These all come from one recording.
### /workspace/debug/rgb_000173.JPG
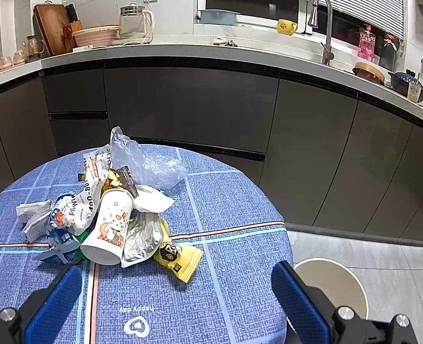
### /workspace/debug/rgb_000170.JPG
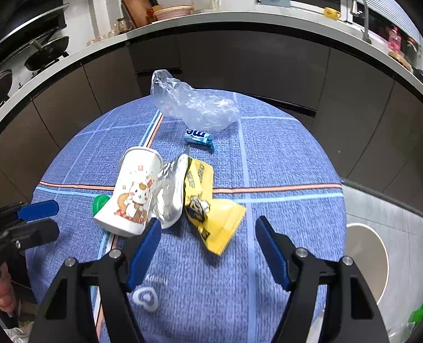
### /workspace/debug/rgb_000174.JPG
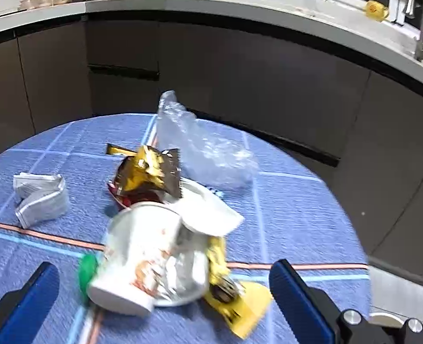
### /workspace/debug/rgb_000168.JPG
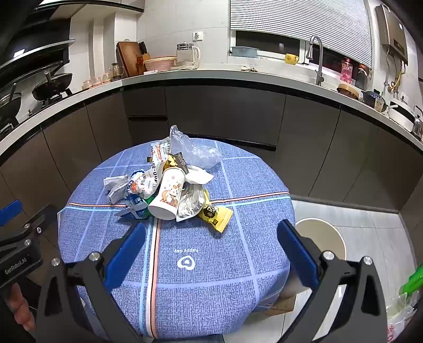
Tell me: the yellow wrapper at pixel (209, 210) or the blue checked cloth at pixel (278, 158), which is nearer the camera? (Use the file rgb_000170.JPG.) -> The yellow wrapper
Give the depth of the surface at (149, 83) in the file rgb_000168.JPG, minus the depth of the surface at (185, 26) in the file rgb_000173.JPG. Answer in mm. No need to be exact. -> -361 millimeters
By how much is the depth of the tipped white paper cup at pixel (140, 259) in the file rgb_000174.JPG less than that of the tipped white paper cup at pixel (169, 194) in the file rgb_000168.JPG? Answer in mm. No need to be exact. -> 95 millimeters
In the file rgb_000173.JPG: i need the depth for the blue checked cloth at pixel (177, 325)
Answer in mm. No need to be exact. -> 208 millimeters
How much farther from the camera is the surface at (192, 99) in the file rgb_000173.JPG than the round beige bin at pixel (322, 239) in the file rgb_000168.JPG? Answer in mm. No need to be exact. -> 466 millimeters
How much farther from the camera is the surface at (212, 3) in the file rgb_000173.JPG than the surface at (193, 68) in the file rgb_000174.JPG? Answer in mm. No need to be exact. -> 382 millimeters
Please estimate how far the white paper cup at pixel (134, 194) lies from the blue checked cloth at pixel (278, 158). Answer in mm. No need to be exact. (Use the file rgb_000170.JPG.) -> 185 millimeters
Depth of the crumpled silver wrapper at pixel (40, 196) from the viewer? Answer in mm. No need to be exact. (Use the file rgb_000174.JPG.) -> 227 millimeters
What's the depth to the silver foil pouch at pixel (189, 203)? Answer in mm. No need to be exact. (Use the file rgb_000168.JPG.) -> 290 millimeters
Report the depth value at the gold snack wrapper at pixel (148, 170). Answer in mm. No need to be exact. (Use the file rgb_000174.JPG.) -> 247 millimeters
